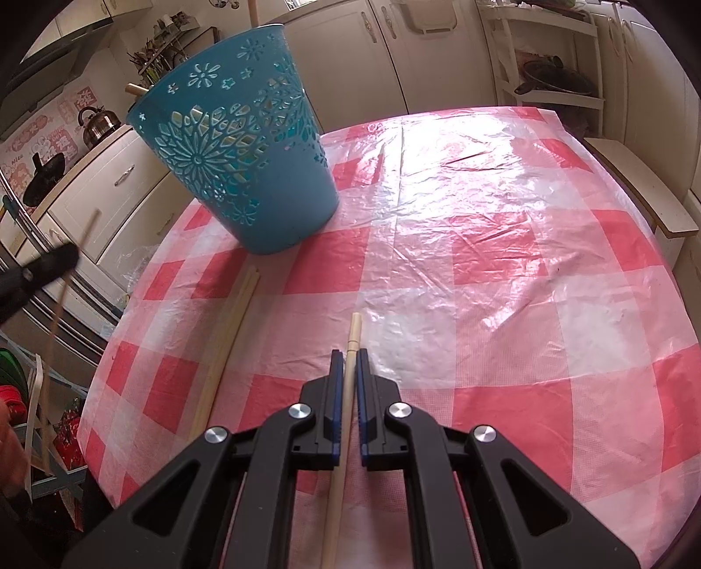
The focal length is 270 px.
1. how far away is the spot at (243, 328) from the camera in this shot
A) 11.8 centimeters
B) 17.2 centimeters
B
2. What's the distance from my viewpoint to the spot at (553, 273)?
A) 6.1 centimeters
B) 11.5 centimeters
B
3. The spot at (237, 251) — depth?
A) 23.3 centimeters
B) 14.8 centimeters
A
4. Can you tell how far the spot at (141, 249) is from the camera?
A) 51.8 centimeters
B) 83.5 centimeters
B
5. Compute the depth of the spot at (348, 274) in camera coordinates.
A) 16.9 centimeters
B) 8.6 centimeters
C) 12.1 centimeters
A
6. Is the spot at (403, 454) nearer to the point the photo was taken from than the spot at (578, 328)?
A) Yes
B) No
A
